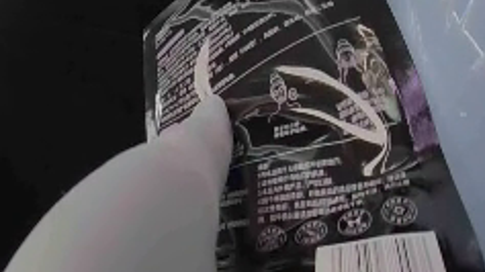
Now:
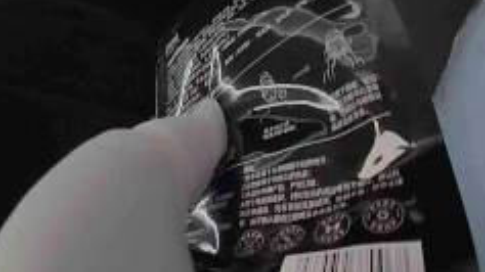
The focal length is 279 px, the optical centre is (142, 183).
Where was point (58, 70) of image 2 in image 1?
[115, 4]
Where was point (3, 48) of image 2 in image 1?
out of view
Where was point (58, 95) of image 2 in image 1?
[116, 26]
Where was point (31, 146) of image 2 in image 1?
[92, 71]
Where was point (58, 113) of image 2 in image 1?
[116, 42]
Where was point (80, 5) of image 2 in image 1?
out of view
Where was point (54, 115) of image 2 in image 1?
[113, 43]
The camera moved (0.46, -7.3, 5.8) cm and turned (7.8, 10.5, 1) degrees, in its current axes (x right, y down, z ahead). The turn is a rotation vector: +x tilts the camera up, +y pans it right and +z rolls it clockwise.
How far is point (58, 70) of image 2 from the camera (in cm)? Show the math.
Same point in image 1: (115, 4)
Lens distortion: too large to triangulate
Estimated depth ~ 83.5 cm
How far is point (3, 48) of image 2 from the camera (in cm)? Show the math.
Same point in image 1: out of view, so can't triangulate
Estimated depth ~ 88.7 cm
